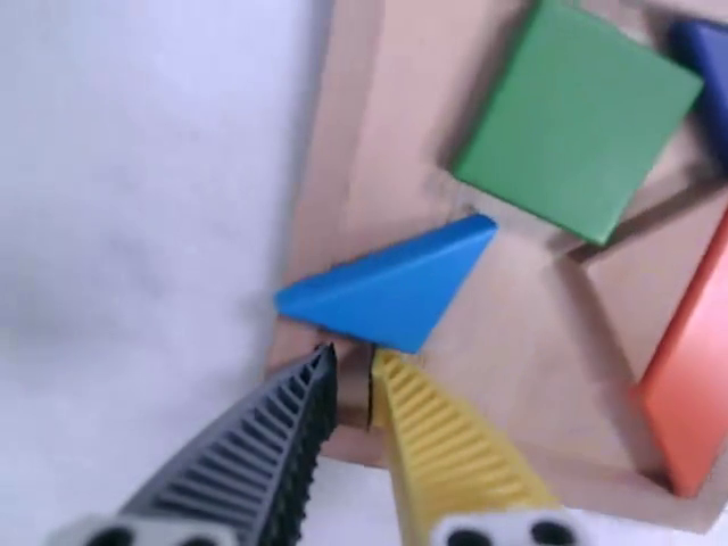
What's the camera depth reading for point [587, 167] in m? Answer: 0.100
Now find how far point [429, 143] is from point [201, 35]. Answer in m. Answer: 0.050
Guess how far point [201, 35] is from the lens. Answer in m. Answer: 0.101
How far does the camera sit from point [198, 92] in m? Answer: 0.105
Depth reading at point [312, 56] in m? Answer: 0.102
